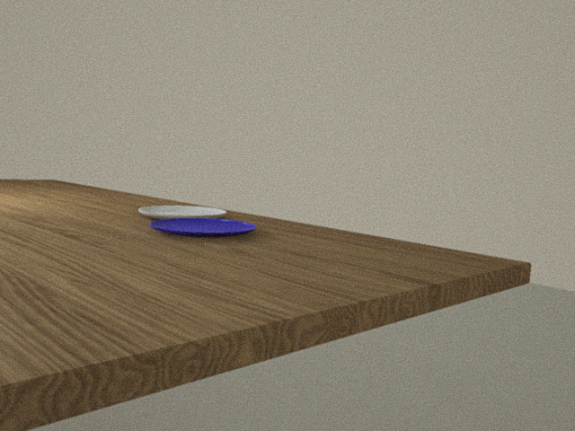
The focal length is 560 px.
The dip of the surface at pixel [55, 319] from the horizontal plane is 0°.
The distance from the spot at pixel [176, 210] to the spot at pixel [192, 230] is 26 cm.
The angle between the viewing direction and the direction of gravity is 84°.
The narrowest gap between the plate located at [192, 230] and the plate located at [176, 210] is 3 cm.
